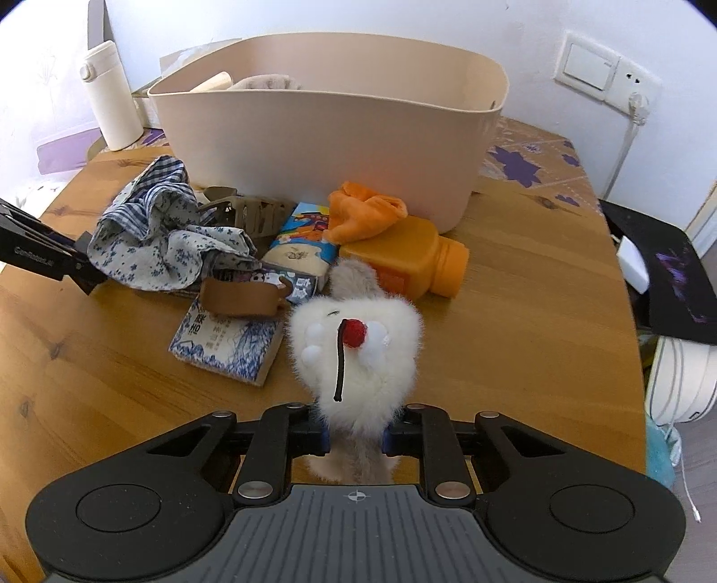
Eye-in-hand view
Is the spot at (571,363) out past 30 cm from the camera?
Options: No | Yes
No
Depth-wise, how much farther is the spot at (161,189) than the white plush toy at (354,354)?
Options: 1.5 cm | 4.9 cm | 2.7 cm | 8.9 cm
4.9 cm
Find the depth of the spot at (464,242).
Options: 7.7 cm | 14.0 cm | 46.4 cm | 25.5 cm
25.5 cm
Judging from the image, how far is the beige bin at (332,135) from the white plush toy at (354,354)?
Options: 14.5 cm | 20.8 cm
14.5 cm
Which is closer to where the photo was taken from, the spot at (522,349) or the spot at (469,267)?
Options: the spot at (522,349) | the spot at (469,267)
the spot at (522,349)
